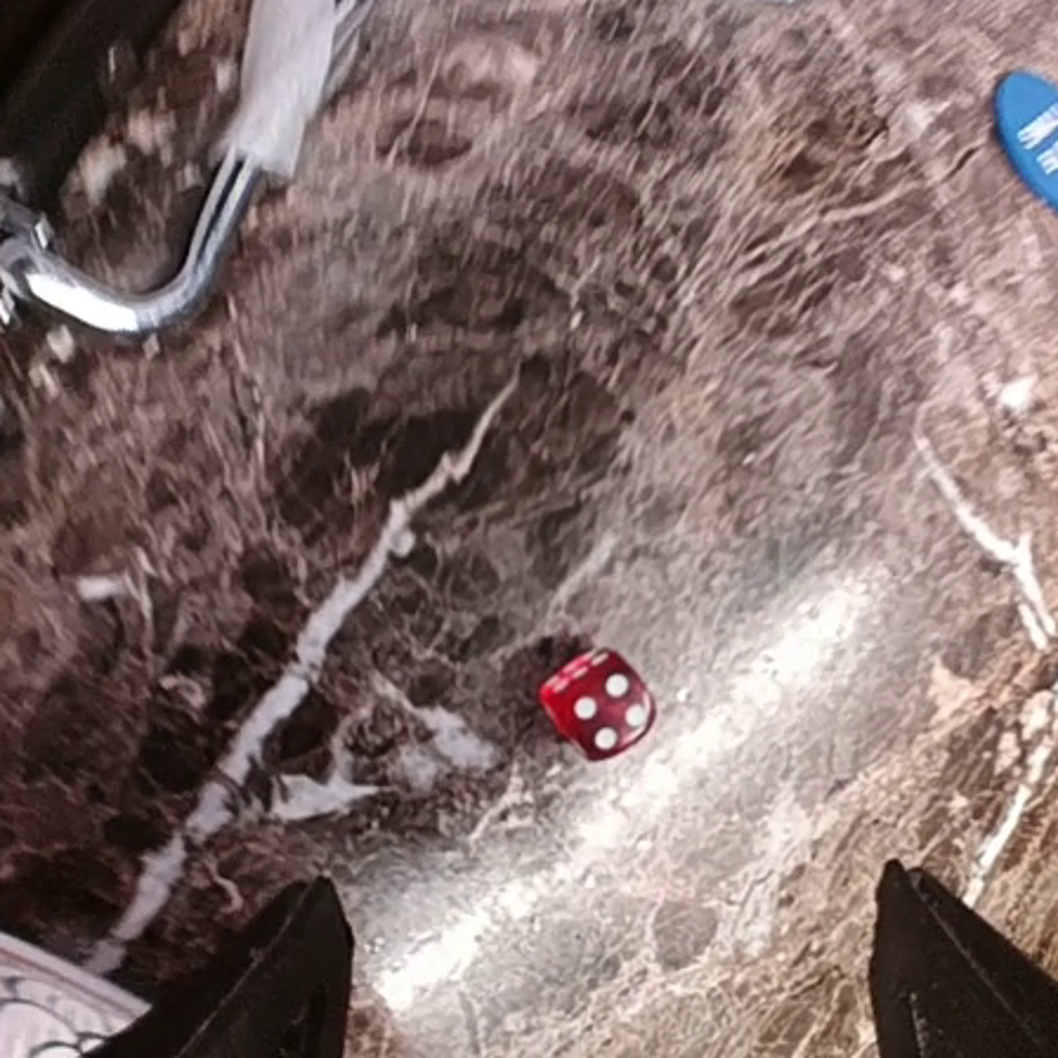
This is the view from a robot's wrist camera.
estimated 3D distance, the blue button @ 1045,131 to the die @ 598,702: 0.21 m
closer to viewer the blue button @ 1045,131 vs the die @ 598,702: the die
